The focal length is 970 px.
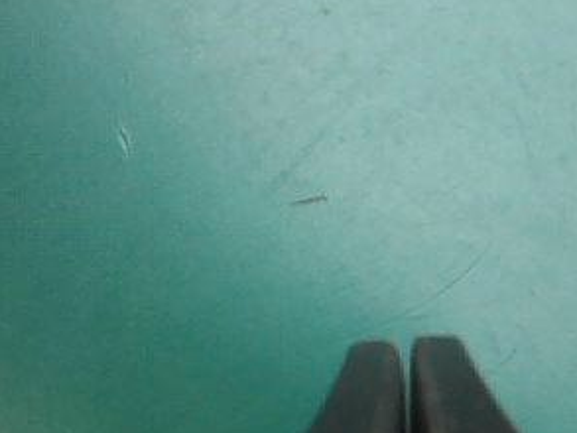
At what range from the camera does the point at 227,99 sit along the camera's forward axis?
26.2cm

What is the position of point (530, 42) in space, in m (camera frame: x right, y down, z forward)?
(0.066, -0.048, 0.258)

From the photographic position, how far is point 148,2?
0.266 meters

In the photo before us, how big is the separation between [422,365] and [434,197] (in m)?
0.152

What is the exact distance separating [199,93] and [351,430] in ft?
0.585

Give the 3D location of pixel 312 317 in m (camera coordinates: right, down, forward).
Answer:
(0.006, 0.026, 0.254)

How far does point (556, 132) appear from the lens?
0.255 m

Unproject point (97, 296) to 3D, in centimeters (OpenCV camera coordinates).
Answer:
(-4.8, 2.0, 25.8)

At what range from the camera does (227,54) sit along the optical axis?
0.263m

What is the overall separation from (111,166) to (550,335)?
0.403ft

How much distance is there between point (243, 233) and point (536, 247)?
0.253 ft

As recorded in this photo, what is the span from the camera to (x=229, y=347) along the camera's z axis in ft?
0.836

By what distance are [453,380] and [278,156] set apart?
0.529ft

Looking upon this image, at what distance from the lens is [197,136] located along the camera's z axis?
26.1 centimetres

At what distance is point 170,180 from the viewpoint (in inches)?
10.25

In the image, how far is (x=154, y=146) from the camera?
26.1cm

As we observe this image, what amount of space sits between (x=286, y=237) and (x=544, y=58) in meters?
0.085

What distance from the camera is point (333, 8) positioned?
262mm
